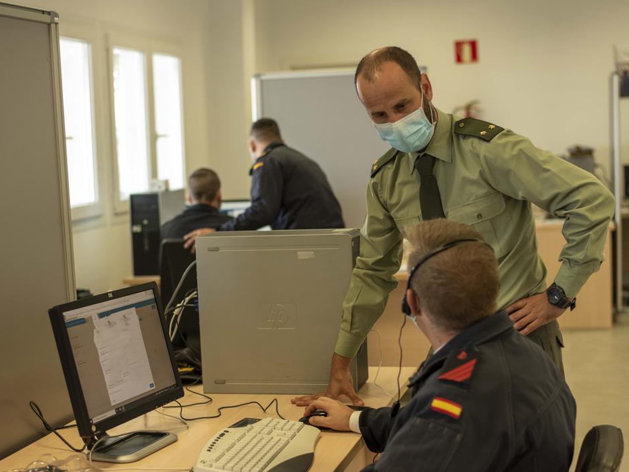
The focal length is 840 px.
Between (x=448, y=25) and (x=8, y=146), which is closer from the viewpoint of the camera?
(x=8, y=146)

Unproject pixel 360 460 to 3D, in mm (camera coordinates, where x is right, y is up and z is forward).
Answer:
(110, -535, 2008)

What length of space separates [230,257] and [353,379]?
47 centimetres

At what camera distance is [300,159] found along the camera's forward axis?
471 centimetres

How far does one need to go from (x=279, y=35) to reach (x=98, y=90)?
328 cm

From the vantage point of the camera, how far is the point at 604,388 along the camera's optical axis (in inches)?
189

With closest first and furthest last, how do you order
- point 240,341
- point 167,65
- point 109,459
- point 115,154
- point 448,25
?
point 109,459, point 240,341, point 115,154, point 167,65, point 448,25

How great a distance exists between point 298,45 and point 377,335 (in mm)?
6089

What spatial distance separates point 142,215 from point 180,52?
228 centimetres

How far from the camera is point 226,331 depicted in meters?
2.27

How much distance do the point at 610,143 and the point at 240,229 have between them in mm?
4448

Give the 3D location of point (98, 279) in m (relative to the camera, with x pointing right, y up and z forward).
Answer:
(-1.41, -0.28, 5.48)

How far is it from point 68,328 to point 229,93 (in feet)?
18.7

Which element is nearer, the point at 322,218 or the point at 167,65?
the point at 322,218

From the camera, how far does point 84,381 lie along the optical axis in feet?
5.86

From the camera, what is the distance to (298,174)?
15.4ft

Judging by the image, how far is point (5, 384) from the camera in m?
1.85

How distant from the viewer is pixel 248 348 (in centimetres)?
226

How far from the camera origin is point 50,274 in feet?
6.52

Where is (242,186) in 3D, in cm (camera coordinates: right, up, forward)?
(-64, 43, 746)

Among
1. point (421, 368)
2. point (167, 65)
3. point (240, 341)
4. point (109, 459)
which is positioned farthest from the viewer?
point (167, 65)

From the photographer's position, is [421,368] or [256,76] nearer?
[421,368]

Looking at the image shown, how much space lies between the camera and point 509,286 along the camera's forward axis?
206cm
